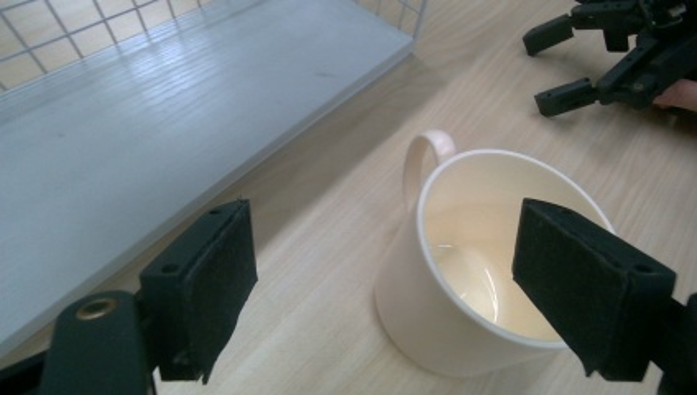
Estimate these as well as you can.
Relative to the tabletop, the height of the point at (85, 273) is 0.015 meters.
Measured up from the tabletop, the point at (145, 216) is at 0.015 meters.
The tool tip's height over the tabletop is 0.107 meters.
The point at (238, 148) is 0.015 meters above the tabletop.
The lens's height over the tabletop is 0.206 meters.
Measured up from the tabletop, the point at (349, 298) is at 0.000 meters.
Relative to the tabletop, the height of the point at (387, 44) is 0.016 meters.
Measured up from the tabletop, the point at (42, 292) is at 0.015 meters.
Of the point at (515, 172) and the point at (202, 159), the point at (515, 172) is higher.
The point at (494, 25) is 0.000 meters above the tabletop.
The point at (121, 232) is 0.015 meters above the tabletop.
